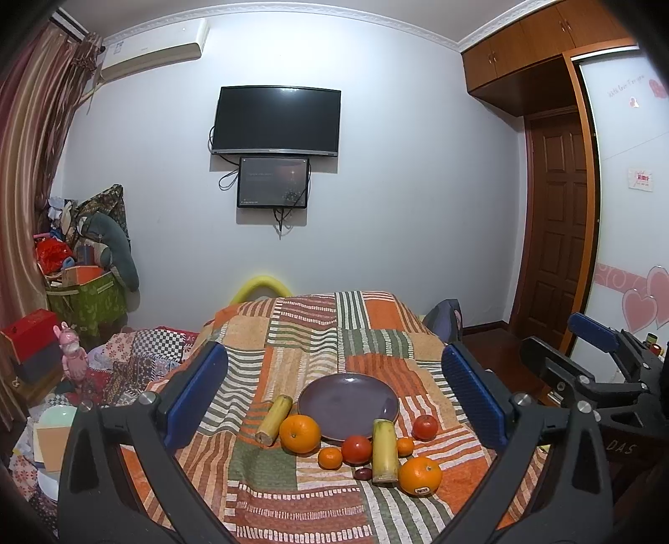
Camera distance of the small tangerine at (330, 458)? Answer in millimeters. about 307 millimeters
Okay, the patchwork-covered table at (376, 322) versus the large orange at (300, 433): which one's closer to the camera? the large orange
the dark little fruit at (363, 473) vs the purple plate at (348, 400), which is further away the purple plate
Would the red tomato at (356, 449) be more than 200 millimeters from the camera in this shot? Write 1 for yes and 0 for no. 1
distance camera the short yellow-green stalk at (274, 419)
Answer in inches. about 15.1 inches
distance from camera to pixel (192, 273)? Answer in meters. about 1.403 meters
